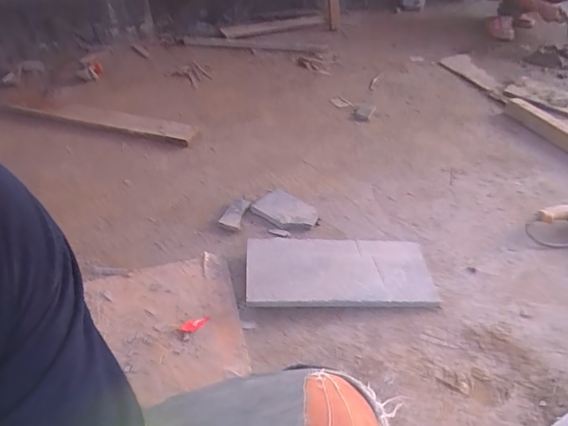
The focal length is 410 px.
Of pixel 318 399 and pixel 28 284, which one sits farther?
pixel 318 399

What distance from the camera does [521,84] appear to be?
70.19 inches

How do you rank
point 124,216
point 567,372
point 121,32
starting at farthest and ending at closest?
point 121,32 → point 124,216 → point 567,372

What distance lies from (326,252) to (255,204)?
270 millimetres

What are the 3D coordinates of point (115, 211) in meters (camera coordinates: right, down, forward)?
(-0.485, -0.005, 1.176)

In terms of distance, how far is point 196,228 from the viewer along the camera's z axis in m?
1.12

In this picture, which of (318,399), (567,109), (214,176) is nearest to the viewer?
(318,399)

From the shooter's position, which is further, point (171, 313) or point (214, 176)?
point (214, 176)

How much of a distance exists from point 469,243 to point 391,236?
0.720 ft

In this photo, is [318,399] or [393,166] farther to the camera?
[393,166]

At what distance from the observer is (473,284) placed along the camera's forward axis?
40.18 inches

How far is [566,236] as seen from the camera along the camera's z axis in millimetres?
1117

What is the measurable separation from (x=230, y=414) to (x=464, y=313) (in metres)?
0.79

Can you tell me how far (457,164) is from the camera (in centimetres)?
135.7

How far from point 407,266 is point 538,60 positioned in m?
1.87

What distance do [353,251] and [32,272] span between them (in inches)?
34.76

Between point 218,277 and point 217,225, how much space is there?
0.17 m

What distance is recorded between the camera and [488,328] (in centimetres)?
92.2

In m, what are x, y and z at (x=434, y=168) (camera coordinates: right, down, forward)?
(0.490, -0.146, 1.332)

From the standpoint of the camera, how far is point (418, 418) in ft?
2.50

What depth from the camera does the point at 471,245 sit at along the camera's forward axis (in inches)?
44.18

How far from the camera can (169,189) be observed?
4.150 feet

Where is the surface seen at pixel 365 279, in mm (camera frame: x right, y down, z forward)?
(196, 159, 980)
